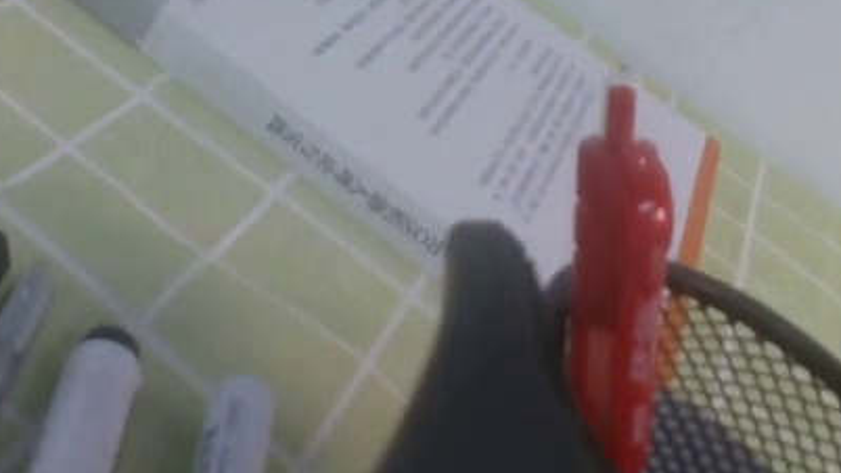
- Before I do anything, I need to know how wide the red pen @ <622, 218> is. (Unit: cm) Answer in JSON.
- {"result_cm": 1.3}
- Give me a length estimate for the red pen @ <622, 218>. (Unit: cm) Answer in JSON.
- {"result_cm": 5.7}
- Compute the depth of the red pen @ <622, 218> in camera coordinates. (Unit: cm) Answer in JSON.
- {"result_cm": 18.1}
